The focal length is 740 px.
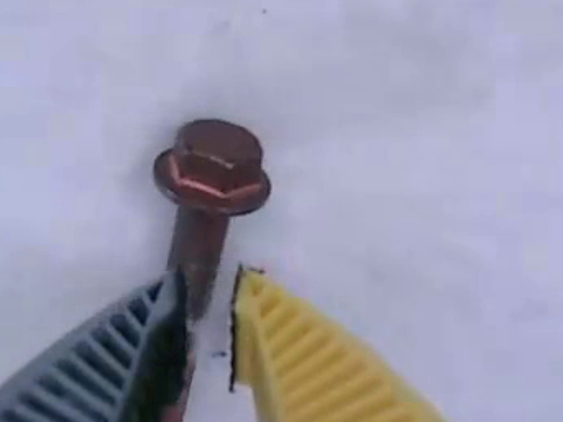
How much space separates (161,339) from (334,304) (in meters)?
0.056

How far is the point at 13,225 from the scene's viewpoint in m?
0.143

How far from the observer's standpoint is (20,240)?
145 mm

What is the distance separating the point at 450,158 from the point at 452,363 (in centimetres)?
5.1

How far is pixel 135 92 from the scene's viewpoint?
0.133 m

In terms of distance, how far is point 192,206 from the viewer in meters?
0.122

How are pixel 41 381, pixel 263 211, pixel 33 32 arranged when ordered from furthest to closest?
pixel 263 211, pixel 33 32, pixel 41 381

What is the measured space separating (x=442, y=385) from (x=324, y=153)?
65mm

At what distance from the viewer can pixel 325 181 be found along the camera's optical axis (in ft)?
0.481

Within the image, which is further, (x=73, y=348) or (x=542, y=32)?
(x=542, y=32)

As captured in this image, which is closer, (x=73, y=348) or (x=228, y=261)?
(x=73, y=348)

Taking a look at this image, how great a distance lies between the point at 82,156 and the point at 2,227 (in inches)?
0.88

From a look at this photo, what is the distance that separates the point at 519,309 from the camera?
0.545ft

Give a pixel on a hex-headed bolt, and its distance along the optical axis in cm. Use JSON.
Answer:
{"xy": [212, 171], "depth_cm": 12.0}

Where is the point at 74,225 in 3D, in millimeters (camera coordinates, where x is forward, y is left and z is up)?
(145, 41, -3)

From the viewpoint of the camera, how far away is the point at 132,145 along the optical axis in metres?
0.138

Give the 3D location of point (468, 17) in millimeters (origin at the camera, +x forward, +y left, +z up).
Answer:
(134, -34, 35)

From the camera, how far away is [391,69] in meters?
0.137
